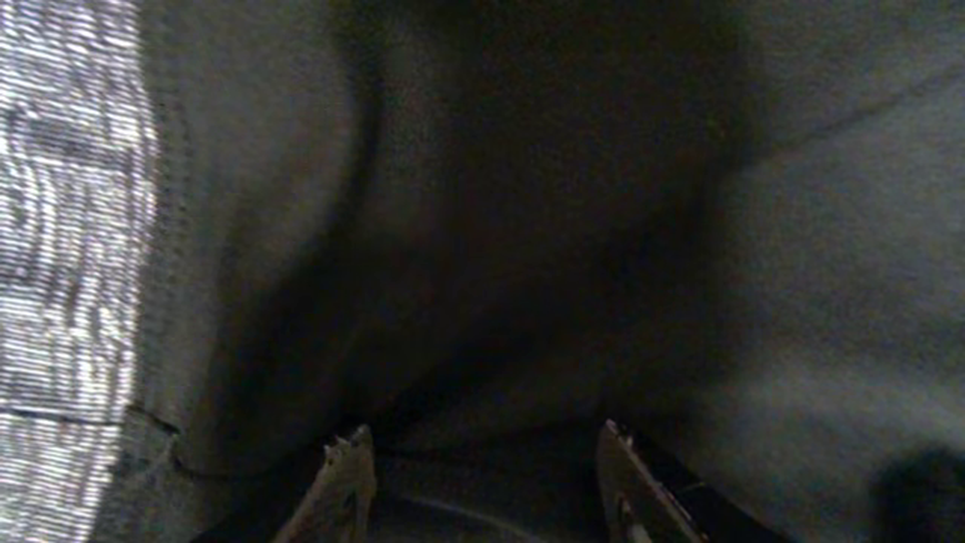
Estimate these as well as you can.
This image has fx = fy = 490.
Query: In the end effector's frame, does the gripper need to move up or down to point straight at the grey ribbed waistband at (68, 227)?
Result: up
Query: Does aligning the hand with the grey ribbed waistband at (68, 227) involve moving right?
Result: No.
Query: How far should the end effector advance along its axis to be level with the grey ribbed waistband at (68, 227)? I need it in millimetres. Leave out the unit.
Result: 12
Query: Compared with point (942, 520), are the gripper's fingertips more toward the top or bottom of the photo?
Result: Top.
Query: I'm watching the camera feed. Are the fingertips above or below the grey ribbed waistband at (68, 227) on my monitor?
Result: Below.
